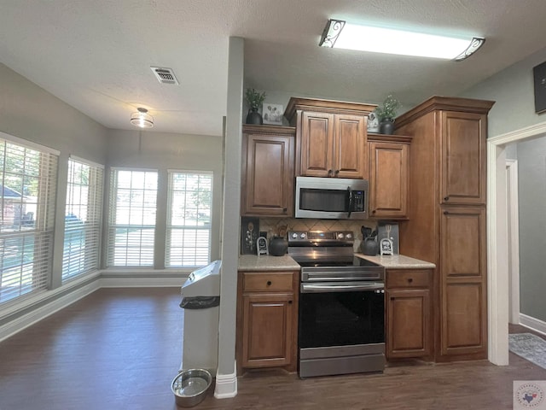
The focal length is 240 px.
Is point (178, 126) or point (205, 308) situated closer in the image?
point (205, 308)

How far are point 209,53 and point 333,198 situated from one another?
5.87 ft

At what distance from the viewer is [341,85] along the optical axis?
267 centimetres

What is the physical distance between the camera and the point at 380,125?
2795 millimetres

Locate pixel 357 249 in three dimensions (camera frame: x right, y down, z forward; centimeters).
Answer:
(99, 52, 287)

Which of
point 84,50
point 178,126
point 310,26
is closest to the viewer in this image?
point 310,26

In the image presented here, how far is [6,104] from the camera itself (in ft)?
8.32

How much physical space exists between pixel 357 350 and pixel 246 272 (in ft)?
3.84

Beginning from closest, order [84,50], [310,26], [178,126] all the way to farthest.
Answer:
[310,26]
[84,50]
[178,126]

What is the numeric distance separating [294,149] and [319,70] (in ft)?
2.59

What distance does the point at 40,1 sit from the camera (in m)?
1.68

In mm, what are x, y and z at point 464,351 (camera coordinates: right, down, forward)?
(1780, 1360, 2275)

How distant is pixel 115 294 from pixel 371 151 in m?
4.39

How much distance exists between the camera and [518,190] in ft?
10.4

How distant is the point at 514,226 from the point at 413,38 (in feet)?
9.27

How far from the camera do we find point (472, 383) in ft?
6.63

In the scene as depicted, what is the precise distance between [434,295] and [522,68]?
218 cm

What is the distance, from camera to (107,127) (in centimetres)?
433

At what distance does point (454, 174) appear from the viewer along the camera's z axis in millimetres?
2328

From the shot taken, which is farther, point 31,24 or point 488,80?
point 488,80

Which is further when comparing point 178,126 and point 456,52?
point 178,126

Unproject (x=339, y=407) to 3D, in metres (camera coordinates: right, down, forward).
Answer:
(0.47, 1.45, 1.75)

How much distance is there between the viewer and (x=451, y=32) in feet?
6.12
